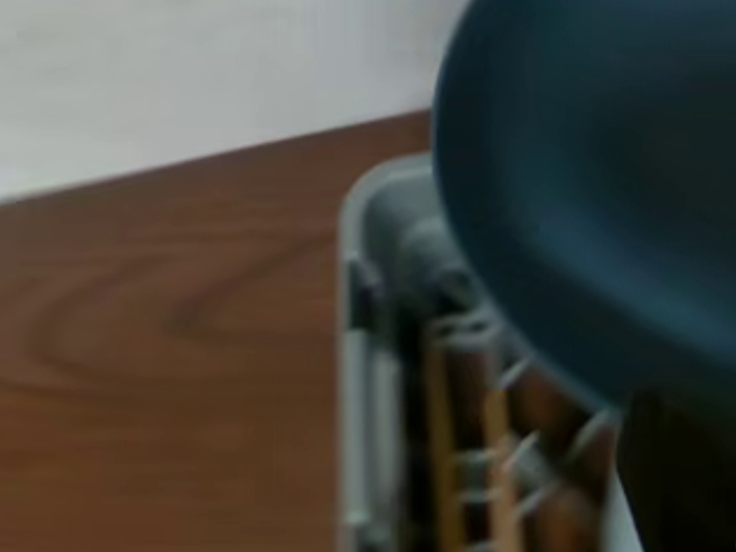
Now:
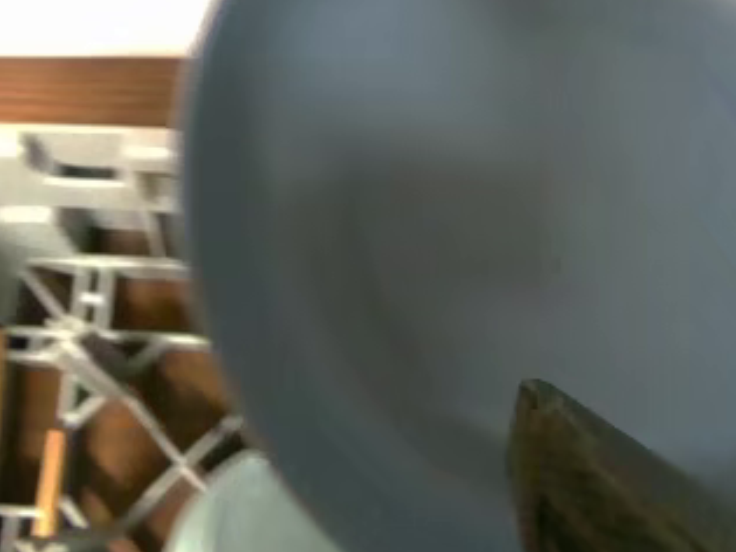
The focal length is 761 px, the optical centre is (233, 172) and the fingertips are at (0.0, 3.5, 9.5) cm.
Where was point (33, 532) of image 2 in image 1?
[493, 470]
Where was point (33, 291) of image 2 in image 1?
[445, 291]
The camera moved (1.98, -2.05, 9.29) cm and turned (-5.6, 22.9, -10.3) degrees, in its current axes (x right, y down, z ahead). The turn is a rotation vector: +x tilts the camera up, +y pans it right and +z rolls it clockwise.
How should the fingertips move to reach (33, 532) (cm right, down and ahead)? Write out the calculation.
Match in image 1: (493, 470)
Lens distortion: small
With the camera's turn undone = (493, 470) rotated by (5.6, -22.9, 10.3) degrees = (131, 389)
Shift in y = 389 − 532 = -143 px
Pixels from centre = 389 − 172 = 217 px
Depth = (focal length × move down − pixels from centre × move ahead) ÷ shift = (761 × (-2.05) − 217 × 9.29) ÷ (-143) = (-1560.05 − 2015.93) ÷ (-143) = -3575.98 ÷ (-143) = 25.0 cm
Right of the camera = (x − centre x) × depth ÷ focal length = (33 − 233) × 25.0 ÷ 761 = -6.6 cm
Down from the camera = (y − centre y) × depth ÷ focal length = (532 − 172) × 25.0 ÷ 761 = 11.8 cm
Offset = (right, down, depth) − fingertips = (-6.6, 11.8, 25.0) − (0.0, 3.5, 9.5) = (-6.6, 8.3, 15.5) cm
Between the fingers? no
